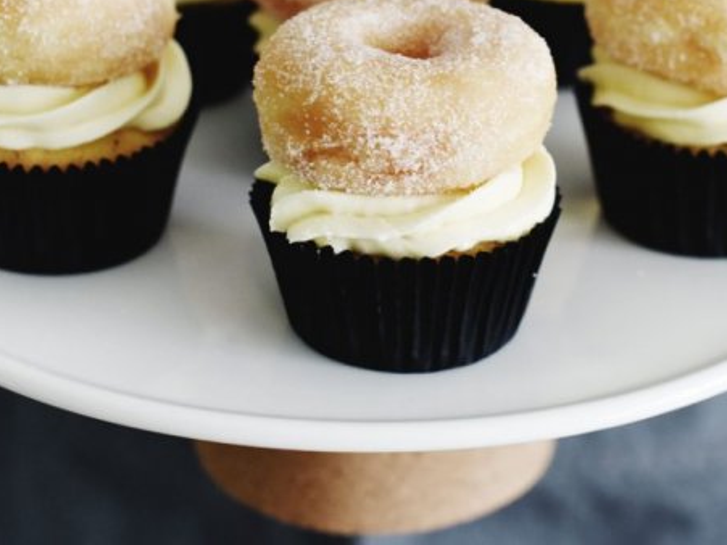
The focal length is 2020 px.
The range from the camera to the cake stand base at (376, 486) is 50.5 cm.
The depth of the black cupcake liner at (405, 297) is 45.9 cm.
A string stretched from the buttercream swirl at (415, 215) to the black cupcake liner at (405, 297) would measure 2.2 cm.
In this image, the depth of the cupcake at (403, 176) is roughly 44.3 cm.
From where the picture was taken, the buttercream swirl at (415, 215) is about 44.8 cm away.
